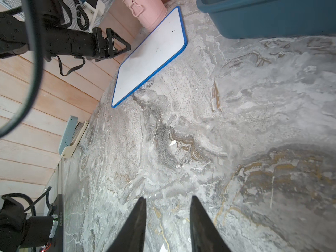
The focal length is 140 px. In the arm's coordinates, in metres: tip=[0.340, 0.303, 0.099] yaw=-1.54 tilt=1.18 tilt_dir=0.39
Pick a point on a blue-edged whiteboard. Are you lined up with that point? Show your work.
Blue-edged whiteboard: at (152, 54)
Spot straight below the gripper: (221, 212)
Gap right in the image ≈ -0.129 m
Gap up in the image ≈ 0.373 m
Image right, in the arm's axes = (cos(yaw), sin(yaw)) = (cos(-1.54), sin(-1.54)) = (0.031, -1.000)
Image up, in the arm's axes = (-sin(yaw), cos(yaw)) = (1.000, 0.031)
Move = gap right * image right + gap up * image up = -0.129 * (0.031, -1.000) + 0.373 * (1.000, 0.031) = (0.369, 0.141) m
New position = tip + move = (0.340, 0.303) + (0.369, 0.141) = (0.709, 0.444) m
Distance to move = sqrt(0.369^2 + 0.141^2) = 0.395 m
Lined up (within 0.02 m)? 0.395 >= 0.02, so no
